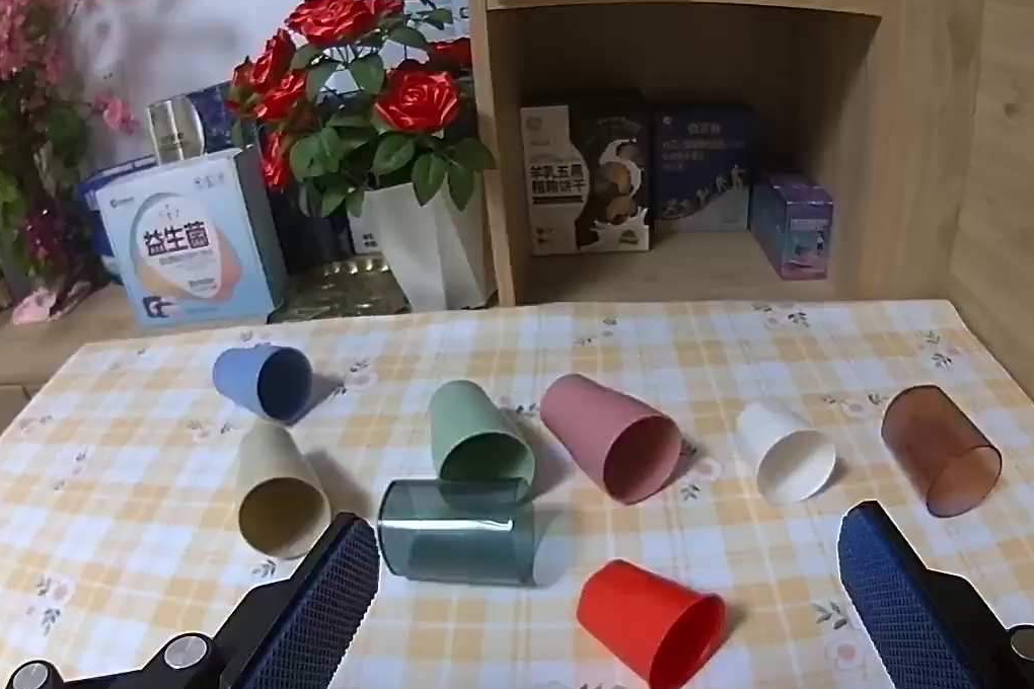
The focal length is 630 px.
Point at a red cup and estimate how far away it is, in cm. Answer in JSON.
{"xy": [661, 626], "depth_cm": 30.1}
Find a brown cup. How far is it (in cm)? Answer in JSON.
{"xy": [954, 466], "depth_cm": 39.3}
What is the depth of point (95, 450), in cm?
50.9
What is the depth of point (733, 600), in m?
0.378
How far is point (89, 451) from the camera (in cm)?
50.7
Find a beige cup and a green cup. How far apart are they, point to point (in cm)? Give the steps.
Beige cup: pixel (284, 512), depth ≈ 43.1 cm
Green cup: pixel (469, 419), depth ≈ 44.2 cm
Gap across the image ≈ 16.9 cm
Depth gap = 44.2 − 43.1 = 1.1 cm
Straight-line distance = √(gap across the image² + depth gap²) = √(16.9² + 1.1²) = 16.9 cm
